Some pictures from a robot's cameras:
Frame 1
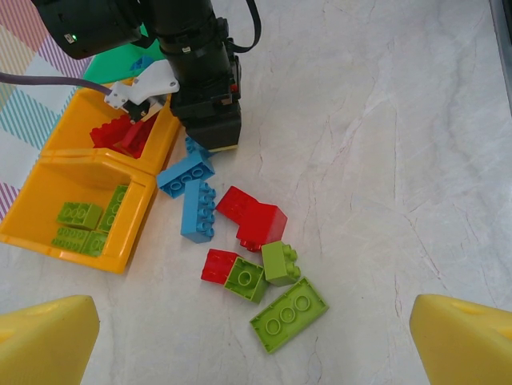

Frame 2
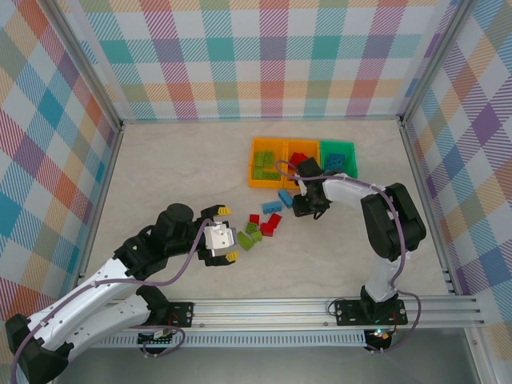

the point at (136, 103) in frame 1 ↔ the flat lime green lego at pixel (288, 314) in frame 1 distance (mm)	256
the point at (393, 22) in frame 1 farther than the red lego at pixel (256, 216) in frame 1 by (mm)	75
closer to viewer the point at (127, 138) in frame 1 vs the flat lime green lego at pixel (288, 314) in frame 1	flat lime green lego at pixel (288, 314) in frame 1
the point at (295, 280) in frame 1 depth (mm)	279
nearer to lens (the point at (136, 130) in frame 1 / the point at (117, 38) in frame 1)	point at (117, 38) in frame 1
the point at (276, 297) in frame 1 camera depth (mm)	287
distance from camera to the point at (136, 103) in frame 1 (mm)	329
